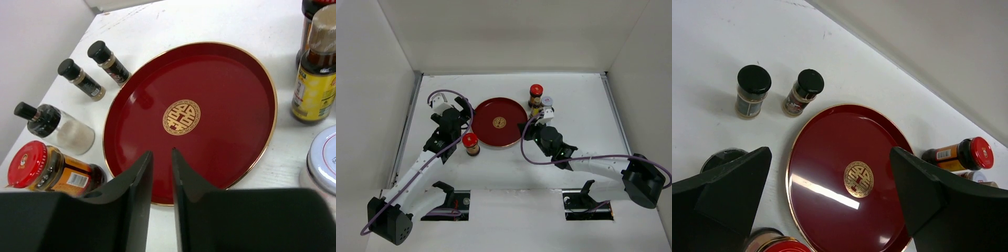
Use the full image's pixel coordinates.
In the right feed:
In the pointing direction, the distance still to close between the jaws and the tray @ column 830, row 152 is 13.3 cm.
